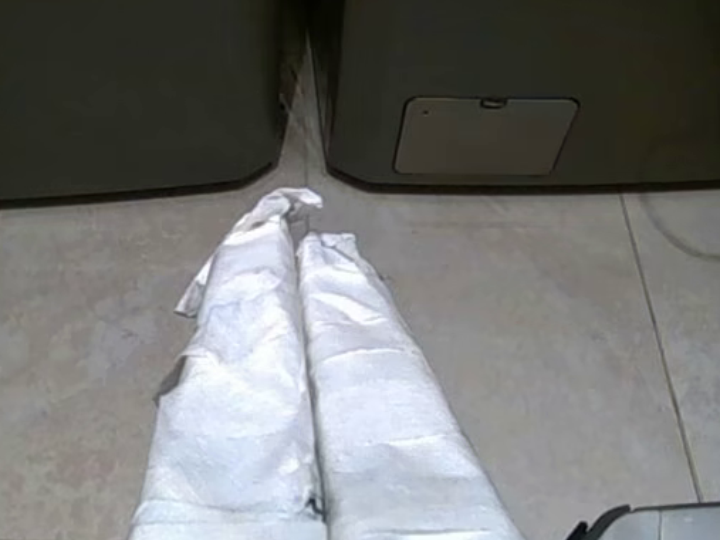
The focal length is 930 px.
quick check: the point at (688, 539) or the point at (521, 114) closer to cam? the point at (688, 539)
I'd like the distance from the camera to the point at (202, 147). 37.0 inches
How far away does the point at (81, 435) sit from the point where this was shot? 32.9 inches
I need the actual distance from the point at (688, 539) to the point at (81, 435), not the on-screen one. 20.6 inches
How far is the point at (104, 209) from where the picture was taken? 38.8 inches
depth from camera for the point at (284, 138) 40.6 inches
